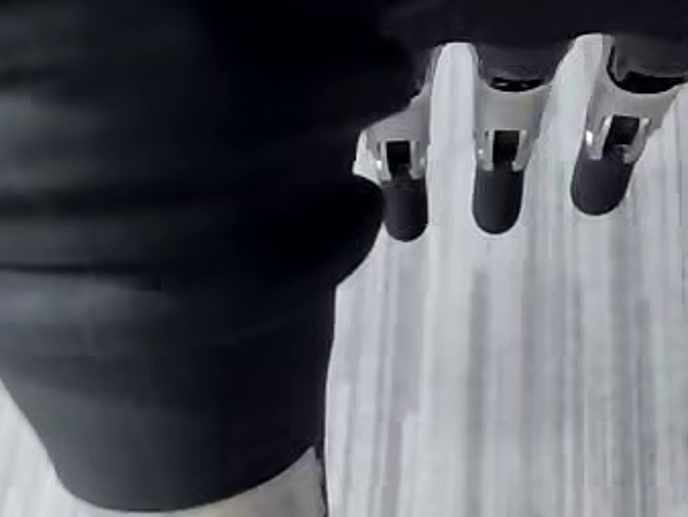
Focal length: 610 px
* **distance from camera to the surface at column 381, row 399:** 30.5 inches
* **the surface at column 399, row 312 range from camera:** 31.6 inches
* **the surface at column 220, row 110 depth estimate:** 1.7 inches
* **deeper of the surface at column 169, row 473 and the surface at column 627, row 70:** the surface at column 627, row 70
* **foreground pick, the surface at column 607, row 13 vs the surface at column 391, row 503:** the surface at column 607, row 13
